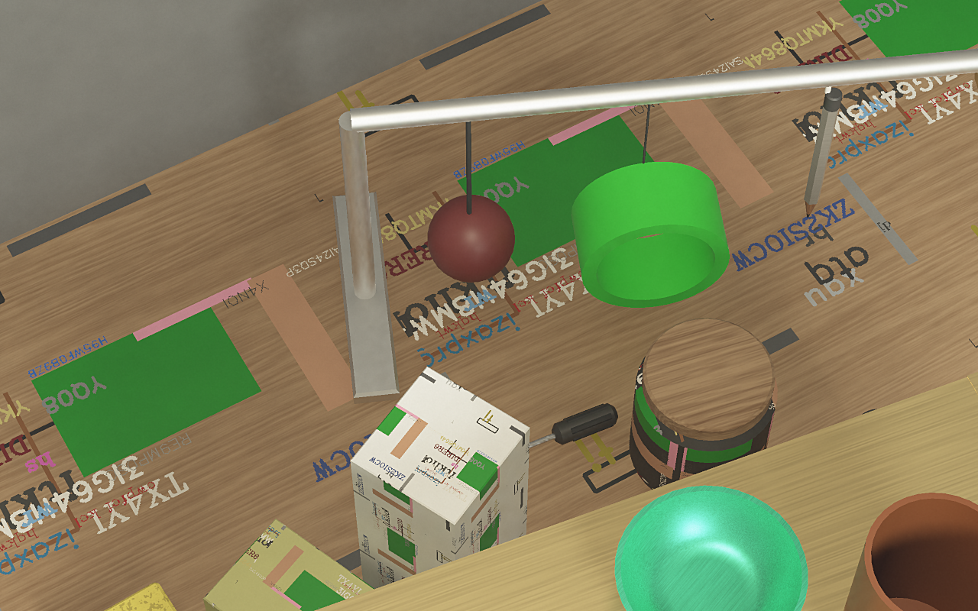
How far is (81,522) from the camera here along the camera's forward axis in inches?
56.19

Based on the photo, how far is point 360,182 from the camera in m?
1.390

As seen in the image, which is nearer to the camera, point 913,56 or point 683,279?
point 913,56

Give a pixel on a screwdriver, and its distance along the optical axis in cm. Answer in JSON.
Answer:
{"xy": [581, 425], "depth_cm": 144.8}

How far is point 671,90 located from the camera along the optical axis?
53.29 inches

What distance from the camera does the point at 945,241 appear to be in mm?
1542

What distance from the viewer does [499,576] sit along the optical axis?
1133mm

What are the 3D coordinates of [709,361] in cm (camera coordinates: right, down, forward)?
(13.4, 3.4, 137.6)

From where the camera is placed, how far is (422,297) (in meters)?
1.517

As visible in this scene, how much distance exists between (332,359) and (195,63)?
0.216 metres

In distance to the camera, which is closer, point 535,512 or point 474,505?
point 474,505

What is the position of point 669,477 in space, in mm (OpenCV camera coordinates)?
(112, 107, 1406)

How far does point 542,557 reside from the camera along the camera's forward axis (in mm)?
1139

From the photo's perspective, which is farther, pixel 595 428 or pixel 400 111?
pixel 595 428

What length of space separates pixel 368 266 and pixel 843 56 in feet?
1.305

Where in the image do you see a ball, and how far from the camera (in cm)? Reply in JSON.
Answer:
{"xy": [471, 239], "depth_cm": 143.9}

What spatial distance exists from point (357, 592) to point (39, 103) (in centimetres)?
38.6

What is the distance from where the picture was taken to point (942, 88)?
1.612 m

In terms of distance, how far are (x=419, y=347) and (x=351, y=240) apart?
0.095 meters
